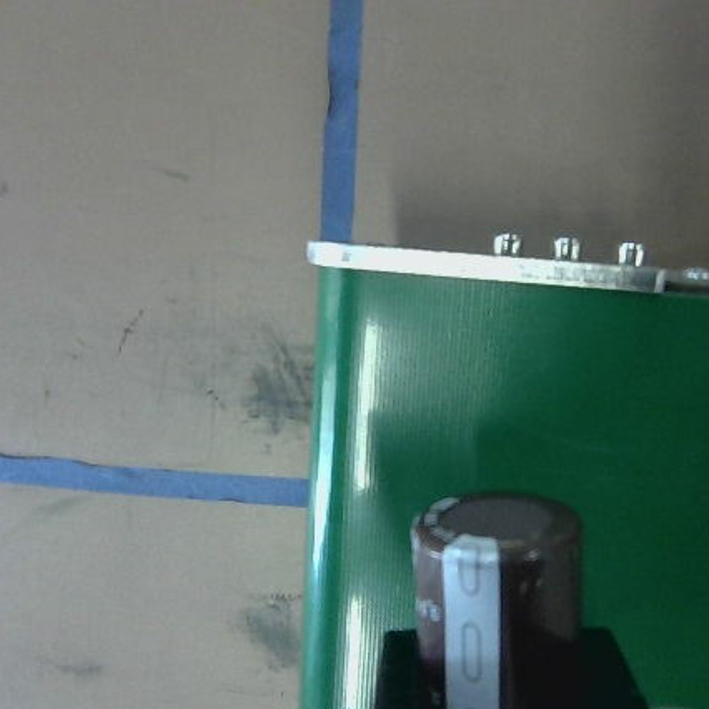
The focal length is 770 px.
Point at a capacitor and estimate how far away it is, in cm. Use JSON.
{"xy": [495, 556], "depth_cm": 13.2}
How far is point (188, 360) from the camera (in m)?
0.259
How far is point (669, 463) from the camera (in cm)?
18.2
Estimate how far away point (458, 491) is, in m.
0.187
